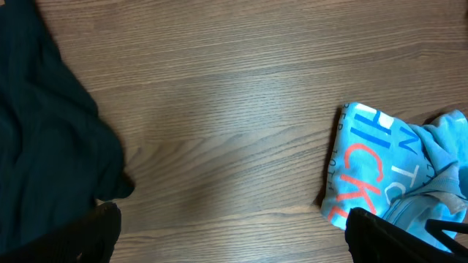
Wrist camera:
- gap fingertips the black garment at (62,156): 30.7 cm
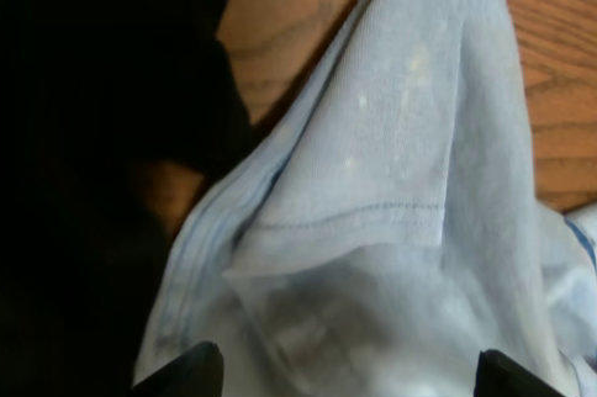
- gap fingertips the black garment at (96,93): 9.2 cm
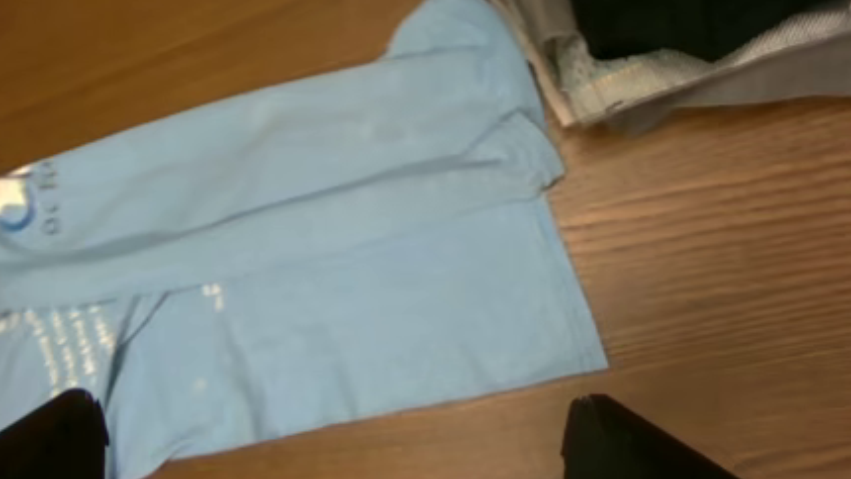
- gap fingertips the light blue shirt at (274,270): 40.0 cm
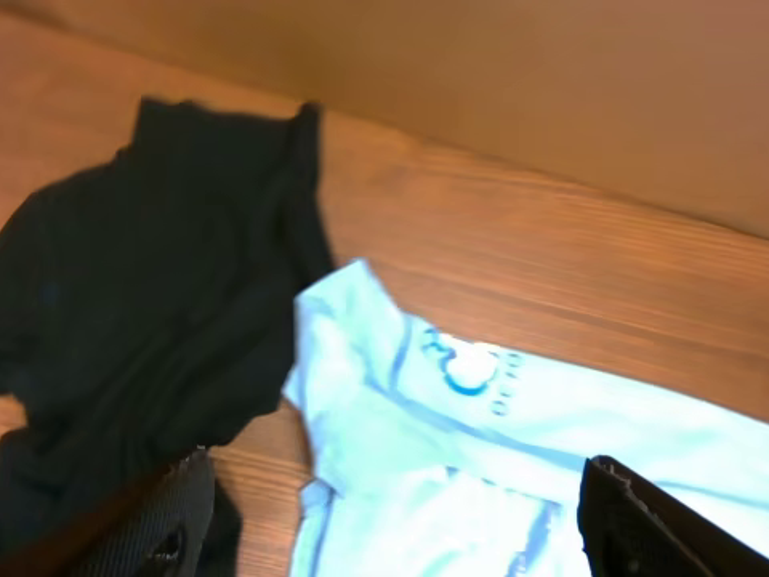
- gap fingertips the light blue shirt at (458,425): 42.4 cm
